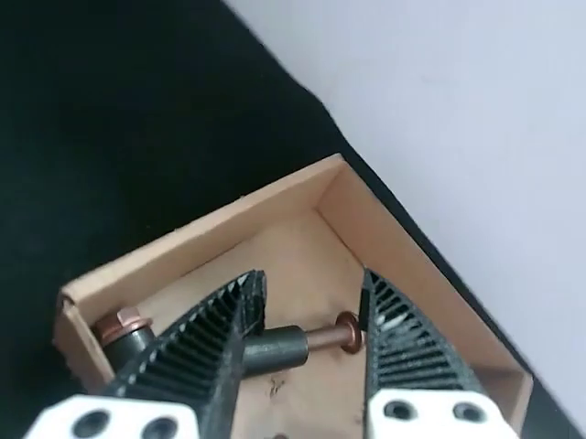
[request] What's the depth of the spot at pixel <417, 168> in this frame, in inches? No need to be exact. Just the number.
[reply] 11
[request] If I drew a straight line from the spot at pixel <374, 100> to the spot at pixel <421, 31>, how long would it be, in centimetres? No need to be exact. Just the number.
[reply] 5
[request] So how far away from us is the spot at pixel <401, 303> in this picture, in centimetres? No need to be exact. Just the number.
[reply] 11
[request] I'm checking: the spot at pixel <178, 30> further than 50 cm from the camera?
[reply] no
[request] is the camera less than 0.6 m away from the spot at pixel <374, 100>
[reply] yes
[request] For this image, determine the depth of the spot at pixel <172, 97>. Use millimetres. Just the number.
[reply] 229
